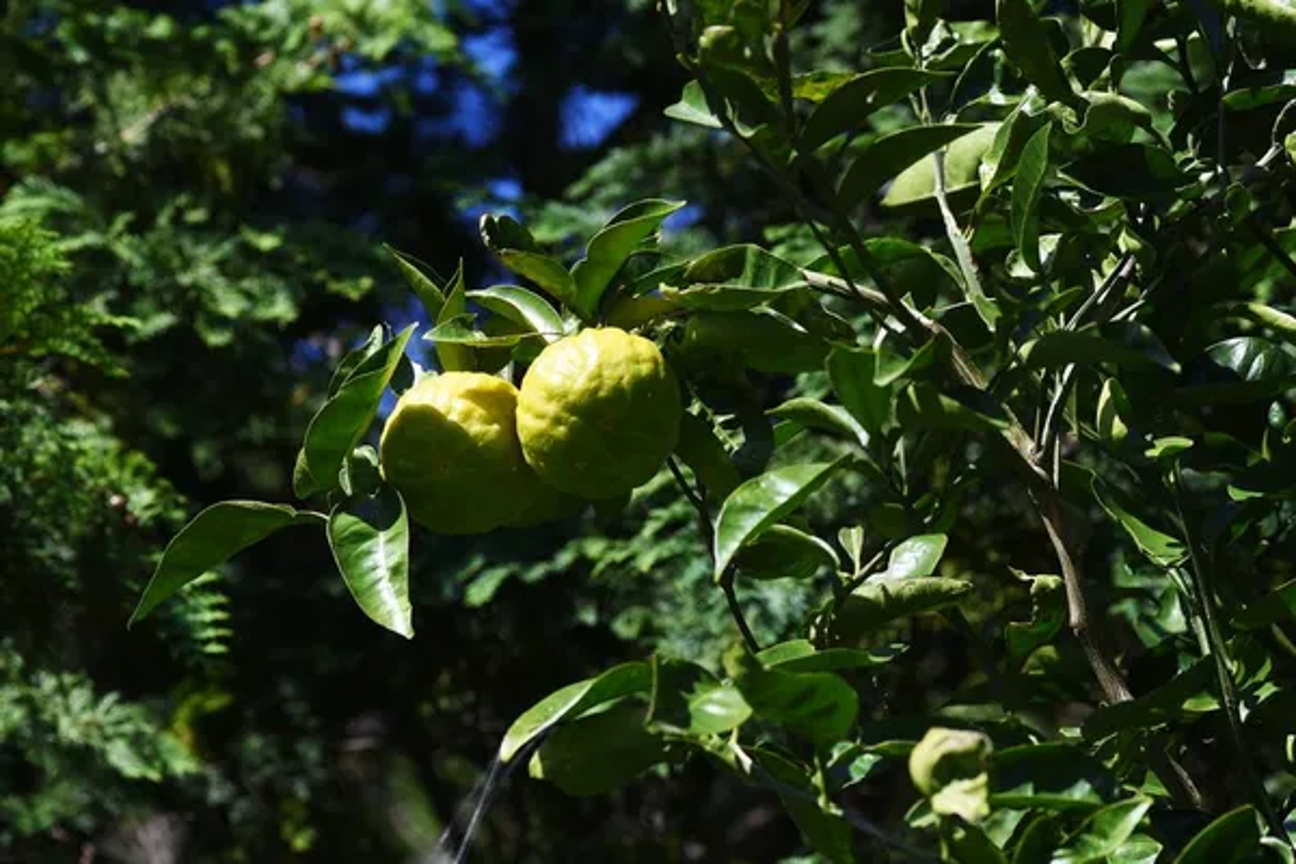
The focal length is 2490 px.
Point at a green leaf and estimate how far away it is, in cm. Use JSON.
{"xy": [214, 545], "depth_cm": 105.3}
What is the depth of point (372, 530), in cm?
105.0
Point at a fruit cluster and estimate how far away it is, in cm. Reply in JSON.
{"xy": [534, 435], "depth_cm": 106.5}
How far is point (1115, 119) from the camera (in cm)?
111.1
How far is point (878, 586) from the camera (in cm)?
106.1
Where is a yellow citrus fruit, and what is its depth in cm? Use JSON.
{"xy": [599, 413], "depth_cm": 103.5}
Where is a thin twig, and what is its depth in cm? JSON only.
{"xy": [1223, 662], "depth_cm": 105.2}
